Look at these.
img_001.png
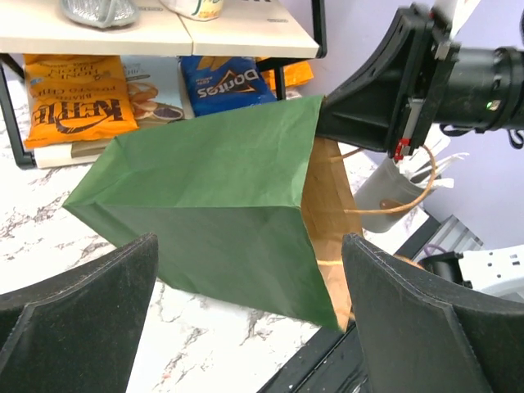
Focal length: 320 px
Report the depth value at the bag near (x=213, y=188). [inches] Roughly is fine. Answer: 10 in
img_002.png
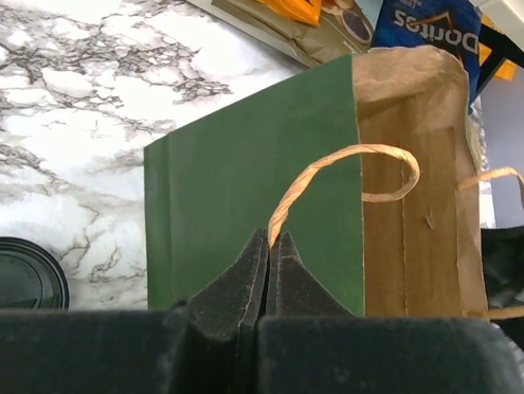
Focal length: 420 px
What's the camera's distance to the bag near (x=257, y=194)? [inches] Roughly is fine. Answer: 9 in
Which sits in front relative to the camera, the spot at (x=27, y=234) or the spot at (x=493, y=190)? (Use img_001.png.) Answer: the spot at (x=27, y=234)
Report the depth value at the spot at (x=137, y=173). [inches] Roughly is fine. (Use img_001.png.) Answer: 13 in
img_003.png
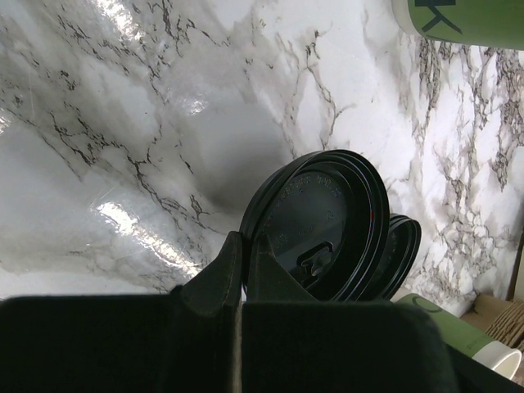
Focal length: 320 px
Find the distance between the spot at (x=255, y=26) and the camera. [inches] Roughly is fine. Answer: 7 in
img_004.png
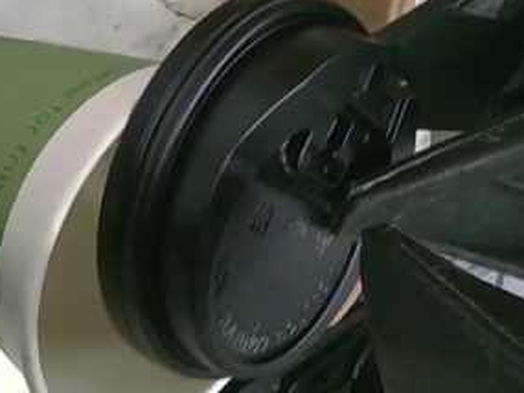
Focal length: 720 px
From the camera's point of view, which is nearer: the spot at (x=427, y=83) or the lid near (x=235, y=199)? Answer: the lid near (x=235, y=199)
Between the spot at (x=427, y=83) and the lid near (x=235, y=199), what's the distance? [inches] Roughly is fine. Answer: 4 in
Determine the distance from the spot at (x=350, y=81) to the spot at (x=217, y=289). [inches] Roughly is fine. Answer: 2 in
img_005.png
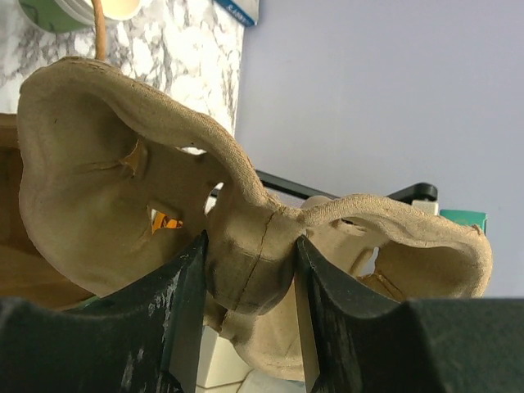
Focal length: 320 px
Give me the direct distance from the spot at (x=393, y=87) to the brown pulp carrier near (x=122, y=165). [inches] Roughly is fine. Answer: 21 in
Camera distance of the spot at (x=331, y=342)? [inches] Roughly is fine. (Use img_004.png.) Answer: 20 in
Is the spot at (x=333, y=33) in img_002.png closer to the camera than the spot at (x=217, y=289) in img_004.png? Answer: no
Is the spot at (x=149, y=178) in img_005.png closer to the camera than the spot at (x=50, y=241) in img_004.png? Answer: no
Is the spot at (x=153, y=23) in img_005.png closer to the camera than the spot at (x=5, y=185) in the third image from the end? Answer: no
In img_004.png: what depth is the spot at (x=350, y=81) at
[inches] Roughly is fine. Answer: 6 in
